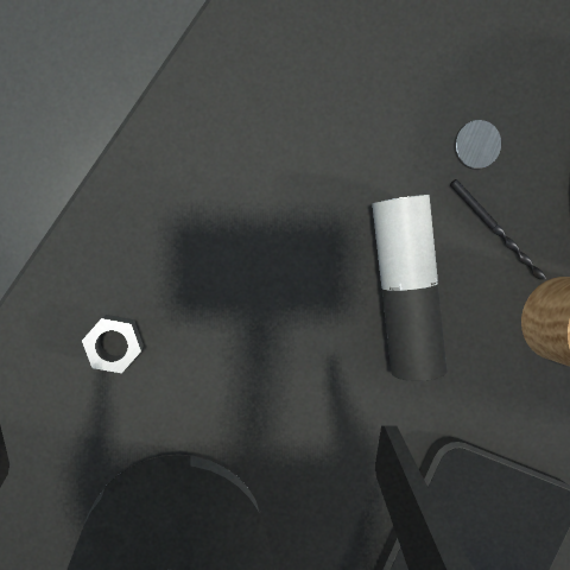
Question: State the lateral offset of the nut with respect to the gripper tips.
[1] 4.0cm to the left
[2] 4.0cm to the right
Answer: [1]

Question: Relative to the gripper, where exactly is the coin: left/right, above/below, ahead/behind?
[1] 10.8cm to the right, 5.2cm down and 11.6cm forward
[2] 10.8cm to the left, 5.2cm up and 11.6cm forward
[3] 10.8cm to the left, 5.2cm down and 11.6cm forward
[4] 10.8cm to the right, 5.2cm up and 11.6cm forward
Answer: [4]

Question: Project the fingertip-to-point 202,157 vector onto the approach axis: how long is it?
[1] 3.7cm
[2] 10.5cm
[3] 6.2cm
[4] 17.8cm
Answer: [2]

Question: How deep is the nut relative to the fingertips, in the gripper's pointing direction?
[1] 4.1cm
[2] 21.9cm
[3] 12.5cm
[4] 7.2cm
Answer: [4]

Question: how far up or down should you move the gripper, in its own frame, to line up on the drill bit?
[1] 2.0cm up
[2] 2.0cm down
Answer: [1]

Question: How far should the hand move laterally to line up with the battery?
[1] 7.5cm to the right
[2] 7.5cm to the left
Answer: [1]

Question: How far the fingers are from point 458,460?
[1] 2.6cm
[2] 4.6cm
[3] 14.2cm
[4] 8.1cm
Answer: [3]

